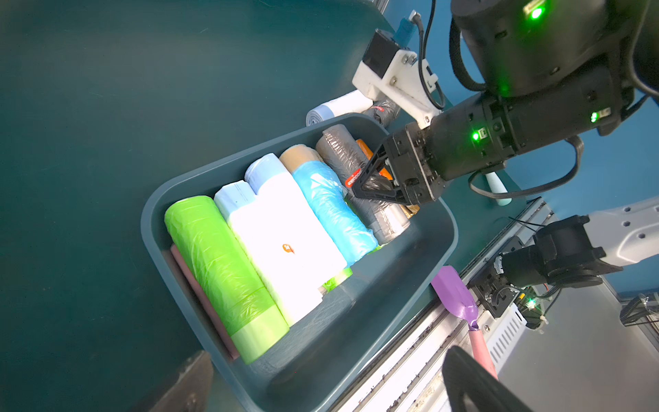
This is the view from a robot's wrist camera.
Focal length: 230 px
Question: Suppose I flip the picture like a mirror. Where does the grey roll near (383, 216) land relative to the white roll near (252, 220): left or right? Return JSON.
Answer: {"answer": "left"}

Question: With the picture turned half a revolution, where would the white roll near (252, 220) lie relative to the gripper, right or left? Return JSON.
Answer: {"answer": "right"}

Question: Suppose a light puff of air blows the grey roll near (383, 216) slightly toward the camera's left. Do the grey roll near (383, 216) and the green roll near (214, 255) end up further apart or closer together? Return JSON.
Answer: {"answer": "closer together"}

